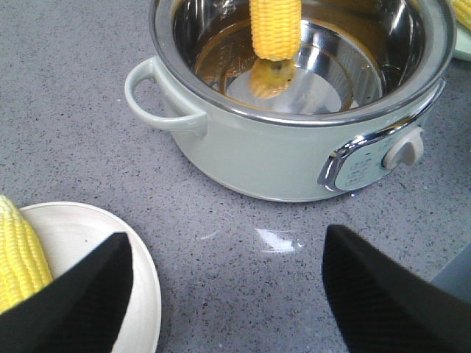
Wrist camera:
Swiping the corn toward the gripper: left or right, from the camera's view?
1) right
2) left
2) left
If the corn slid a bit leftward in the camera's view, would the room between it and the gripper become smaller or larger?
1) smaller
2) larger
1) smaller
